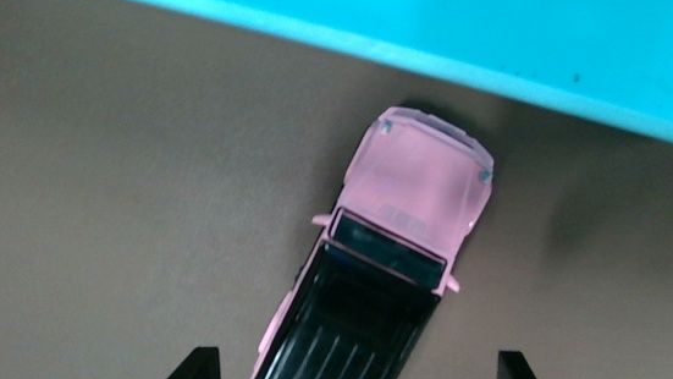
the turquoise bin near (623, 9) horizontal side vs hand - right
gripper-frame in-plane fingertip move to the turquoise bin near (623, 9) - right by 3.9 inches / up by 5.0 inches
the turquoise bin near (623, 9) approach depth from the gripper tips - 1.2 inches
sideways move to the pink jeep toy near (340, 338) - left by 0.3 inches
